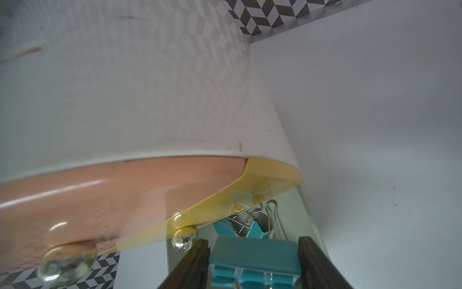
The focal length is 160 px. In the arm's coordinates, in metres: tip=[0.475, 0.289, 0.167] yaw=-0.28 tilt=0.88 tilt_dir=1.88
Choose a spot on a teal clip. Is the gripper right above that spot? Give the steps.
Teal clip: pixel (252, 259)
Spot straight below the gripper: (247, 243)
Offset right in the picture ≈ 0.009 m
Offset up in the picture ≈ -0.003 m
Picture right, in the arm's axes = (cos(yaw), sin(yaw)) = (cos(-0.28), sin(-0.28)) = (0.961, -0.276)
Picture up, in the arm's axes = (-sin(yaw), cos(yaw)) = (0.276, 0.961)
Move = offset right × picture right + offset up × picture up = 0.009 × (0.961, -0.276) + (-0.003) × (0.276, 0.961) = (0.008, -0.005) m
Goal = tip + move = (0.475, 0.289) + (0.008, -0.005) = (0.483, 0.284) m
Distance to move = √(0.008² + (-0.005)²) = 0.009 m
Lined up (within 0.02 m)? 0.009 < 0.02, so yes
